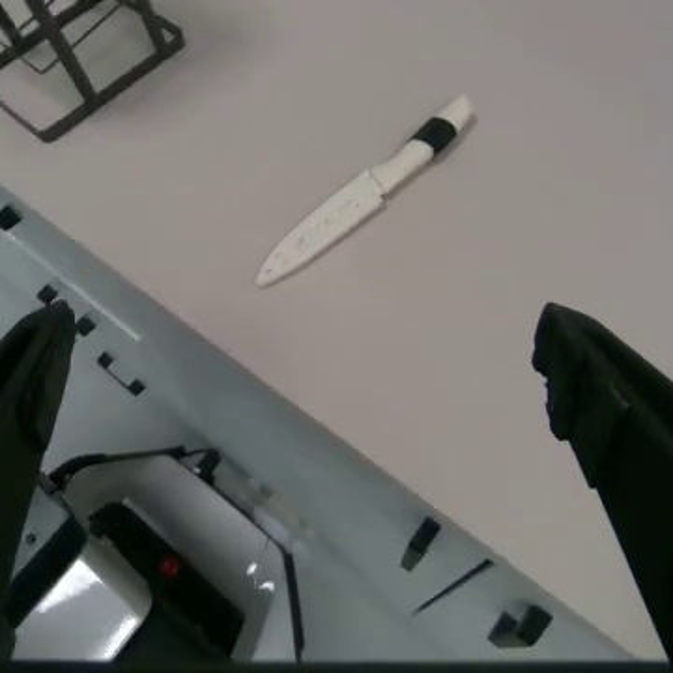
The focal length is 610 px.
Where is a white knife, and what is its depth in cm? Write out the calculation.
Position in the image: (357, 199)
Endpoints: (257, 283), (469, 109)
Apparent span = √((469 - 257)² + (283 - 109)²) = 274 px
Real span ≈ 18.6 cm
Distance from the camera = focal length × real span / apparent span = 610 × 18.6 / 274 = 41.4 cm
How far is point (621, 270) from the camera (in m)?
0.36
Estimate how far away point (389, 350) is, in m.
0.36
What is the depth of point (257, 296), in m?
0.39
